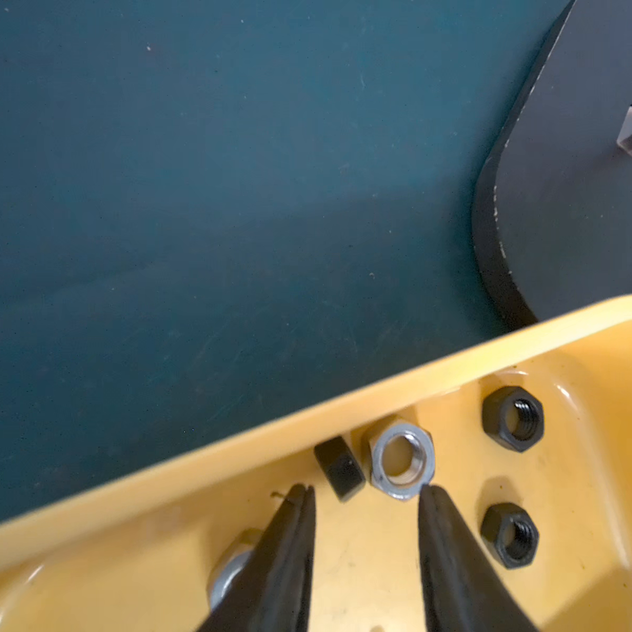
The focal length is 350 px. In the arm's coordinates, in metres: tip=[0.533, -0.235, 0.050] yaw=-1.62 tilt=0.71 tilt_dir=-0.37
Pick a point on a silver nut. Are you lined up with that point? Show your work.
Silver nut: at (402, 457)
Going straight down, the gripper lands at: (348, 481)
Offset right in the picture: about 0.021 m
Offset up in the picture: about 0.006 m
Picture right, in the arm's axes = (cos(yaw), sin(yaw)) = (cos(-1.62), sin(-1.62)) = (-0.049, -0.999)
Picture up, in the arm's axes = (-sin(yaw), cos(yaw)) = (0.999, -0.049)
Move = offset right * picture right + offset up * picture up = 0.021 * (-0.049, -0.999) + 0.006 * (0.999, -0.049) = (0.005, -0.021) m
Target = tip + move = (0.533, -0.235) + (0.005, -0.021) = (0.538, -0.256) m
Distance to move = sqrt(0.005^2 + (-0.021)^2) = 0.022 m
Lined up (within 0.02 m)? 0.022 >= 0.02, so no
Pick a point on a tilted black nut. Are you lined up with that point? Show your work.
Tilted black nut: at (338, 467)
Going straight down, the gripper lands at: (348, 481)
Offset right in the picture: about -0.004 m
Offset up in the picture: about 0.005 m
Picture right, in the arm's axes = (cos(yaw), sin(yaw)) = (cos(-1.62), sin(-1.62)) = (-0.049, -0.999)
Picture up, in the arm's axes = (-sin(yaw), cos(yaw)) = (0.999, -0.049)
Move = offset right * picture right + offset up * picture up = -0.004 * (-0.049, -0.999) + 0.005 * (0.999, -0.049) = (0.005, 0.004) m
Target = tip + move = (0.533, -0.235) + (0.005, 0.004) = (0.538, -0.231) m
Distance to move = sqrt(0.005^2 + 0.004^2) = 0.006 m
Lined up (within 0.02 m)? 0.006 < 0.02, so yes
